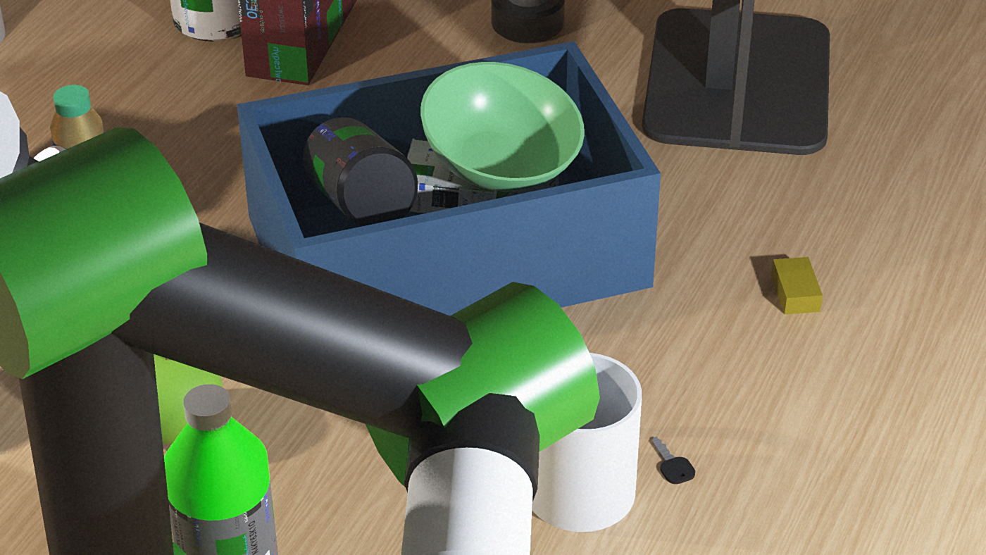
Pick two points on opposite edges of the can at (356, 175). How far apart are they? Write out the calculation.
True size ≈ 6.4 cm
Endpoints: (331, 201), (388, 143)
Size in the image = sqrt((388 - 331)^2 + (201 - 143)^2) = 81 px
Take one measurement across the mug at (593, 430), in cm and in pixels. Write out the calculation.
True size ≈ 12.9 cm
Endpoints: (579, 531), (604, 355)
Size in the image = sqrt((604 - 579)^2 + (531 - 355)^2) = 178 px
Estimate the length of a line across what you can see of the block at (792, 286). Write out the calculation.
True size ≈ 3.5 cm
Endpoints: (776, 292), (816, 278)
Size in the image = sqrt((816 - 776)^2 + (292 - 278)^2) = 42 px
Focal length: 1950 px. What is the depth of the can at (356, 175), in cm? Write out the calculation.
Distance = focal length * true size / size in the image = 1950 * 6.4 / 81 = 154.1 cm
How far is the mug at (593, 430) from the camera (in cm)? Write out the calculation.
Distance = focal length * true size / size in the image = 1950 * 12.9 / 178 = 141.3 cm
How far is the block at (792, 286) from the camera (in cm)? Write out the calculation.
Distance = focal length * true size / size in the image = 1950 * 3.5 / 42 = 162.5 cm
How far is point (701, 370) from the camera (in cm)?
155.1
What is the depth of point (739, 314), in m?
1.603
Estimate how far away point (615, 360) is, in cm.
141.0
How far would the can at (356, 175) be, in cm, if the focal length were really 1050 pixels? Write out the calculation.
Distance = focal length * true size / size in the image = 1050 * 6.4 / 81 = 83.0 cm
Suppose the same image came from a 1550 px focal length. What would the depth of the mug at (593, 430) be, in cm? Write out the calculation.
Distance = focal length * true size / size in the image = 1550 * 12.9 / 178 = 112.3 cm
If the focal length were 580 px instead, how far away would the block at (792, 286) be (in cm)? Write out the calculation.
Distance = focal length * true size / size in the image = 580 * 3.5 / 42 = 48.3 cm
